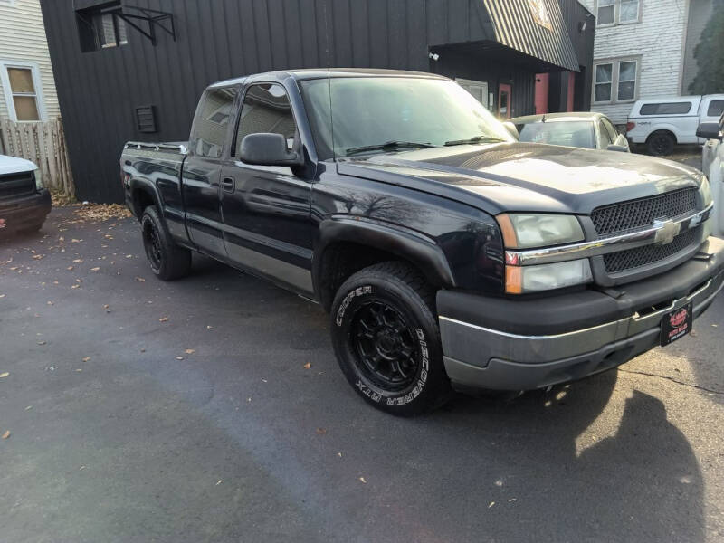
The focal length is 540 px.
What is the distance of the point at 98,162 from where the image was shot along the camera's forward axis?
39.5 ft

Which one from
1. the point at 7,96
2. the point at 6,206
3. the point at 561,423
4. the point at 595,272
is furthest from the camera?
the point at 7,96

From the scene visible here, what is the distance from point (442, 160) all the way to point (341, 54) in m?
6.21

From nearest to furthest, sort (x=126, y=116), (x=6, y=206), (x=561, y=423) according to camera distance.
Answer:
1. (x=561, y=423)
2. (x=6, y=206)
3. (x=126, y=116)

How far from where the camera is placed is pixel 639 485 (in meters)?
2.37

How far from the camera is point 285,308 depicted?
194 inches

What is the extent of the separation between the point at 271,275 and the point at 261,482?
65.2 inches

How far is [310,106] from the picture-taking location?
11.2ft

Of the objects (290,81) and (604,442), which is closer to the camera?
(604,442)

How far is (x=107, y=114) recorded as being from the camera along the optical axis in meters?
11.7

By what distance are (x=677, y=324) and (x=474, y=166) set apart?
1205mm

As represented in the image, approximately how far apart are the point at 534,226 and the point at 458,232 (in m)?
0.31

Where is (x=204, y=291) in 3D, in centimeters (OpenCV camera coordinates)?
(-161, 21, 554)

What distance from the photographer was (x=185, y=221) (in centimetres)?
489

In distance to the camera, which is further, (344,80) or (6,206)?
(6,206)

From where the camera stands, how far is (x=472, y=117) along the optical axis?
3912 millimetres

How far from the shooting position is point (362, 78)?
3.71 m

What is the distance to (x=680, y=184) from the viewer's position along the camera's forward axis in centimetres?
273

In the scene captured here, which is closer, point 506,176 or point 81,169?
point 506,176

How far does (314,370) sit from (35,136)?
12435 mm

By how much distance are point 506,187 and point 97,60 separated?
11719 millimetres

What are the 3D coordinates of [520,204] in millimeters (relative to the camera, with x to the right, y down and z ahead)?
(661, -280, 2260)

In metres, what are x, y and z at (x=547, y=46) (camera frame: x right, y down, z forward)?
(3.55, -4.29, 10.37)
